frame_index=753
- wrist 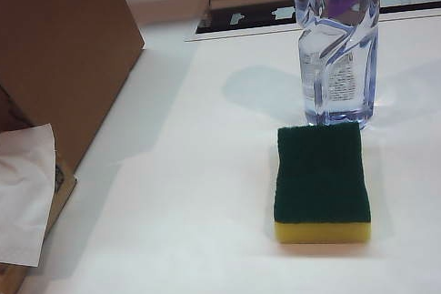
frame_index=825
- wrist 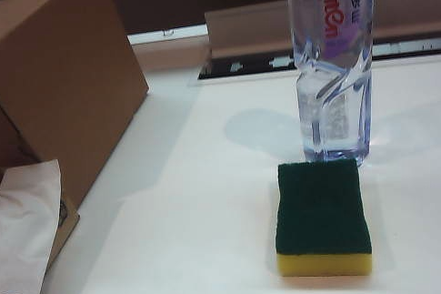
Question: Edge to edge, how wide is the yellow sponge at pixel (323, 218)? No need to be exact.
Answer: Roughly 7 cm.

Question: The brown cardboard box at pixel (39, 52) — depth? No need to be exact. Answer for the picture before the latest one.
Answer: Approximately 39 cm.

